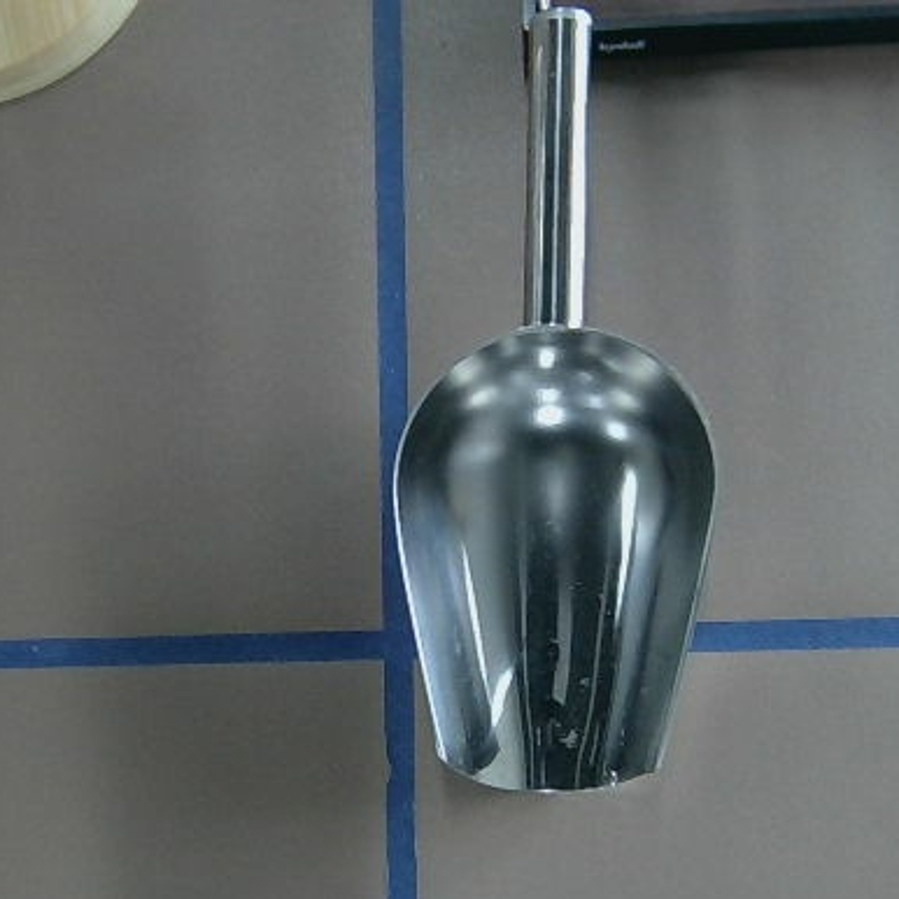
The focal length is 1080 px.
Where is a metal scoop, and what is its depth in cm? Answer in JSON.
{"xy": [557, 548], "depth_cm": 33.1}
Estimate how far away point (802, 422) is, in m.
0.36
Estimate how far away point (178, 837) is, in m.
0.37
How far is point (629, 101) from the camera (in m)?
0.38
